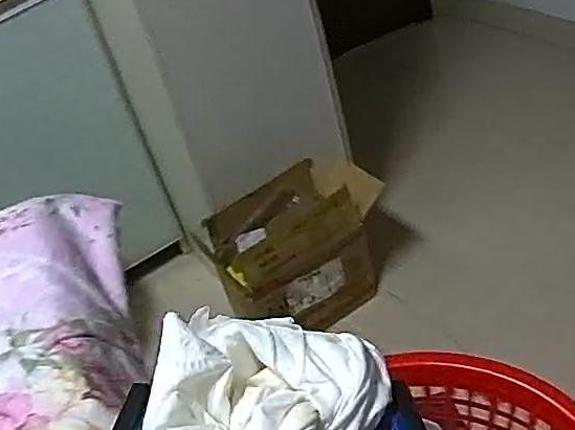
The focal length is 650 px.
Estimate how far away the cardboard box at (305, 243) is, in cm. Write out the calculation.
Real size ≈ 30.3 cm
Edge pixels: (207, 238), (367, 247)
Size in the image = √((367 − 207)² + (247 − 238)²) = 160 px
Distance = focal length × real size / size in the image = 650 × 30.3 / 160 = 123.1 cm
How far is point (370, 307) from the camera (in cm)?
127.6
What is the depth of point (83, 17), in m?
1.17
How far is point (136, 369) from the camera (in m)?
0.42
